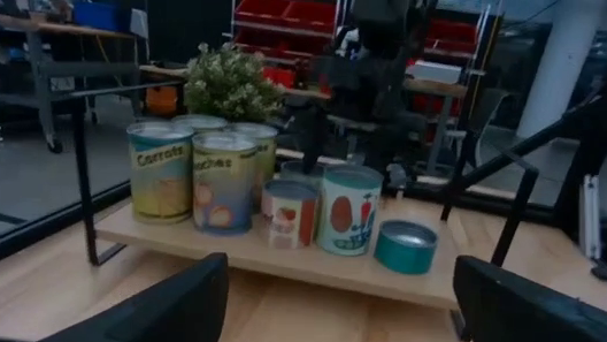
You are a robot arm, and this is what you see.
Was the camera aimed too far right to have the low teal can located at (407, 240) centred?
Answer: No
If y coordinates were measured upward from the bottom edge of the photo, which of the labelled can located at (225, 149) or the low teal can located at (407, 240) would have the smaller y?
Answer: The low teal can
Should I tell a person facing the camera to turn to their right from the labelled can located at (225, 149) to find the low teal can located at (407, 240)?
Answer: No
